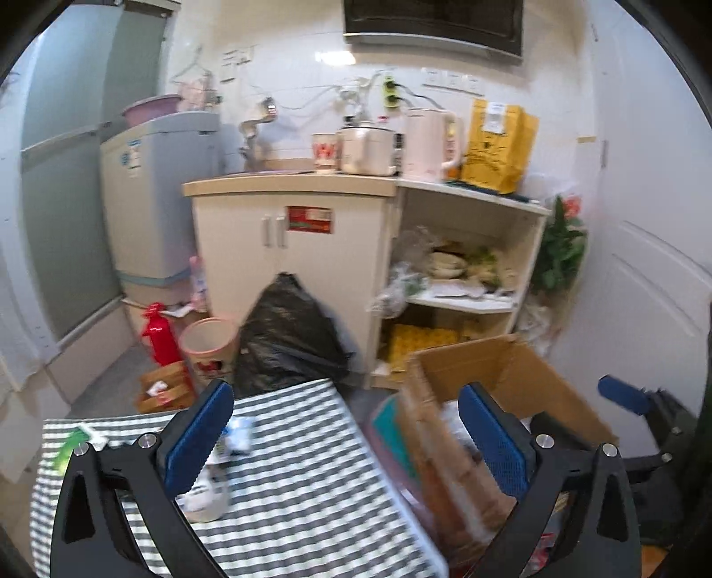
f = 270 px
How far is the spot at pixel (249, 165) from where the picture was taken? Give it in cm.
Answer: 102 cm
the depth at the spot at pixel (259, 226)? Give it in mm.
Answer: 835 mm
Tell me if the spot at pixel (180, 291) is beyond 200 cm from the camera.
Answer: nope
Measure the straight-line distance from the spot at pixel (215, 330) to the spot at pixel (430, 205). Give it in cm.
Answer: 103 cm
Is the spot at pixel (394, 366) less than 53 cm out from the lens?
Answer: nope
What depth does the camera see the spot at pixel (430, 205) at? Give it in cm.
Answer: 105 cm
